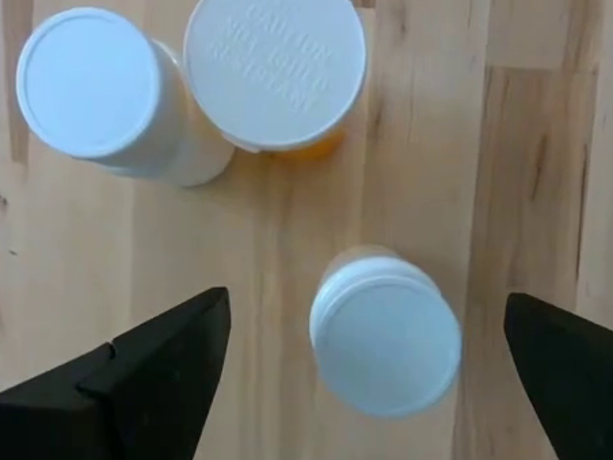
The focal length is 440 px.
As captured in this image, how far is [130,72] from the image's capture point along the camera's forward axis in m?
0.107

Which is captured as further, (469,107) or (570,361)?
(469,107)

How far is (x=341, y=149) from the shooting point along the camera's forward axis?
17.2cm

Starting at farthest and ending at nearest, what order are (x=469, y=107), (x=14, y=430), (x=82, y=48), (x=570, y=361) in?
(x=469, y=107) → (x=82, y=48) → (x=570, y=361) → (x=14, y=430)

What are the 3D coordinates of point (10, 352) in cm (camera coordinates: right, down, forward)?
(-12.1, 5.0, 18.6)

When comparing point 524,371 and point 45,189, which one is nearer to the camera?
point 524,371

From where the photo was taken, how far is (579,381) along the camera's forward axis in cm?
7.7

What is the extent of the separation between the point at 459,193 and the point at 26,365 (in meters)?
0.189

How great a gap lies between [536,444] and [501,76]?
14.7 cm

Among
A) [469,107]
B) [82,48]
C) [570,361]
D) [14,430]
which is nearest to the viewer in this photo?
[14,430]

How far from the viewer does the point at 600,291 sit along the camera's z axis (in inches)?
6.50

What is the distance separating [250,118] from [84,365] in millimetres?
65

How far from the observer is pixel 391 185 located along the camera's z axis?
0.171 metres

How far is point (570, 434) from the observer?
0.079 meters

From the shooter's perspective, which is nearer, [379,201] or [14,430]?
[14,430]

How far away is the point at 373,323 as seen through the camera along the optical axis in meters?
0.103

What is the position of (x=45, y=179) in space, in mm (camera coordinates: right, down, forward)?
(-104, -20, 183)

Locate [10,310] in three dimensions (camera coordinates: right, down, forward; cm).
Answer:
(-12.1, 3.3, 18.5)

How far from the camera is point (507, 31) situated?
0.165 m

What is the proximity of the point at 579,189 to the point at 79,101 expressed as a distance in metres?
0.171

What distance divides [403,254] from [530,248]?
50mm

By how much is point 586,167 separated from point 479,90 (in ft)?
0.170

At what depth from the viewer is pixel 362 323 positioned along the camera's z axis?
0.103 metres
